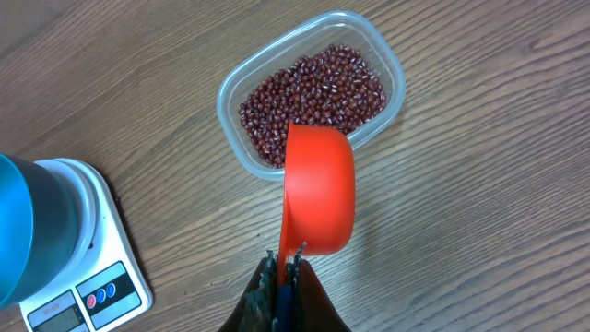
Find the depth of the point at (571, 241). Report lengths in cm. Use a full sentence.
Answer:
Relative to the camera, the point at (571, 241) sits at a depth of 26.5cm.
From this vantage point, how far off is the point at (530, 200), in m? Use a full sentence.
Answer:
Looking through the camera, the point at (530, 200) is about 0.276m away.
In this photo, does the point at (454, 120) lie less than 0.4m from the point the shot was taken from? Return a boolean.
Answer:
true
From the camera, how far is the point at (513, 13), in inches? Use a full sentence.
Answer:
From the viewpoint of this photo, the point at (513, 13) is 11.9in away.
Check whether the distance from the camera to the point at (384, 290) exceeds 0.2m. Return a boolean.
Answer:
true
